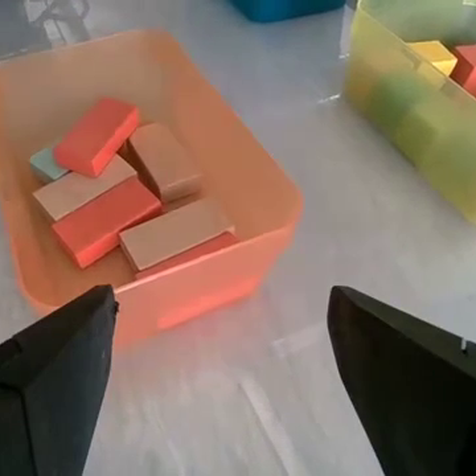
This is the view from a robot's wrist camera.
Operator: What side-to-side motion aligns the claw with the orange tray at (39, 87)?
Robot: It's 4.0 inches to the left.
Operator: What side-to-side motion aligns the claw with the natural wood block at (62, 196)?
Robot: It's 3.2 inches to the left.
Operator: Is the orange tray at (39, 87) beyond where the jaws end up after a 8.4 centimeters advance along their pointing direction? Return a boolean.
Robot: true
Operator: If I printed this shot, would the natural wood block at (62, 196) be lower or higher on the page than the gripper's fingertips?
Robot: In the shot, the natural wood block at (62, 196) appears higher than the gripper's fingertips.
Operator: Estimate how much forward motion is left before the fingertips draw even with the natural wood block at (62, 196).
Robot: Approximately 6.2 inches.
